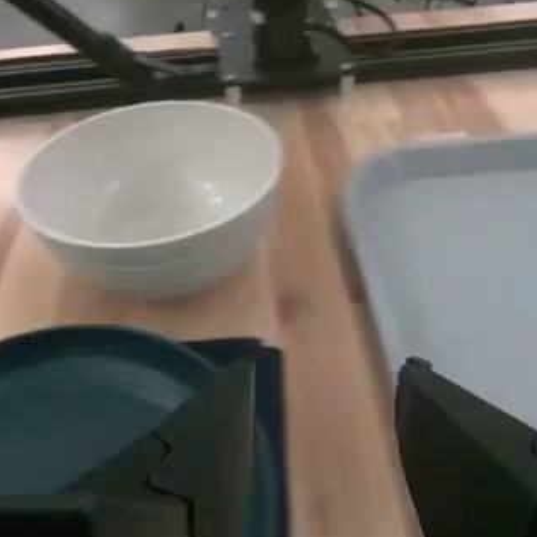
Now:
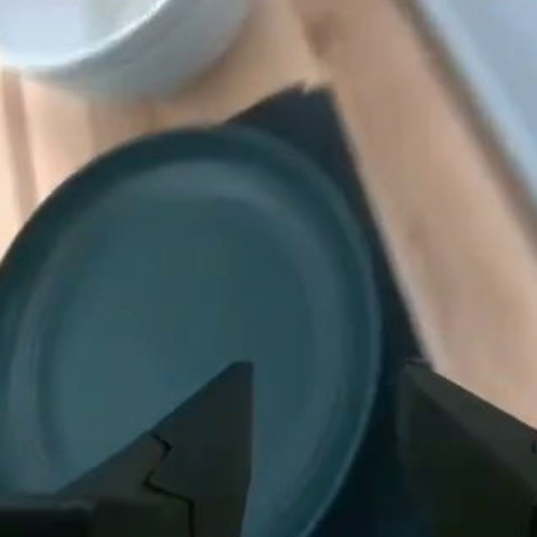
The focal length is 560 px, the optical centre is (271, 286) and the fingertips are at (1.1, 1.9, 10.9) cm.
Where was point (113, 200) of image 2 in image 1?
[51, 370]
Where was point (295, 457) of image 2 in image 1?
out of view
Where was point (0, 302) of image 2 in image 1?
out of view
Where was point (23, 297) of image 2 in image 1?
out of view
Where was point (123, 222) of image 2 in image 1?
[54, 395]
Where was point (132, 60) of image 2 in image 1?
[127, 267]
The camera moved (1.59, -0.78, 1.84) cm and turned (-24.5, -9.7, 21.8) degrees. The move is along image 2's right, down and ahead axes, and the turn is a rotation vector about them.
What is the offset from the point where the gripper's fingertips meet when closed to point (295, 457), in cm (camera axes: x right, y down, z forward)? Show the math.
Same point in image 1: out of view, so can't triangulate
Depth by eye ≈ 20.1 cm
Right of the camera = (x - centre x) · depth / focal length = (295 - 271) · 20.1 / 560 = 0.9 cm
Down from the camera = (y - centre y) · depth / focal length = (457 - 286) · 20.1 / 560 = 6.1 cm
Offset = (right, down, depth) - fingertips = (0.9, 6.1, 20.1) - (1.1, 1.9, 10.9) = (-0.2, 4.2, 9.2) cm
Would closing now pinch that exact spot? no
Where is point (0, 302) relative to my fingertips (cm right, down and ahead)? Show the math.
Same point in image 1: out of view, so can't triangulate
Depth by eye ≈ 26.4 cm
Right of the camera = (x - centre x) · depth / focal length = (0 - 271) · 26.4 / 560 = -12.8 cm
Down from the camera = (y - centre y) · depth / focal length = (302 - 286) · 26.4 / 560 = 0.8 cm
Offset = (right, down, depth) - fingertips = (-12.8, 0.8, 26.4) - (1.1, 1.9, 10.9) = (-13.9, -1.1, 15.5) cm
Would closing now pinch that exact spot? no
